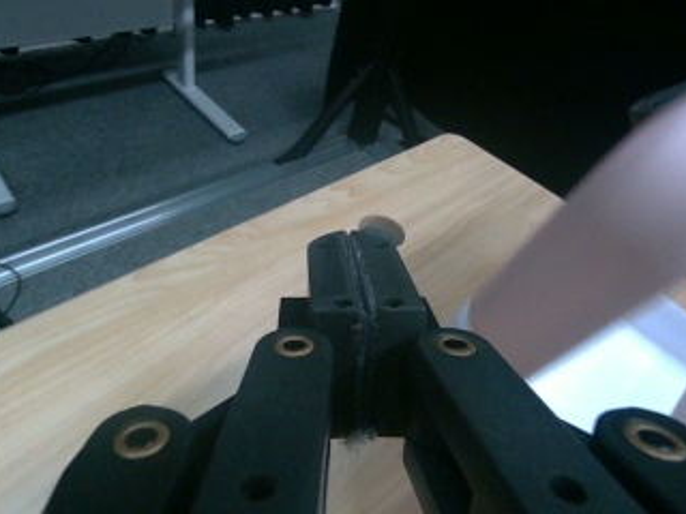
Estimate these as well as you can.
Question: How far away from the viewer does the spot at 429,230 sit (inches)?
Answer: 20.1 in.

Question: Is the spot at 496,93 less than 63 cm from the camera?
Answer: No.

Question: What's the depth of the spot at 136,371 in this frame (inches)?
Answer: 12.8 in.

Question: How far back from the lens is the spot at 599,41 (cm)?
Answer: 115.2 cm.

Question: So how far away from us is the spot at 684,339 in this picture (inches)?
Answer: 17.8 in.

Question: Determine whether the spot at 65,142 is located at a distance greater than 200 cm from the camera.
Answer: No.

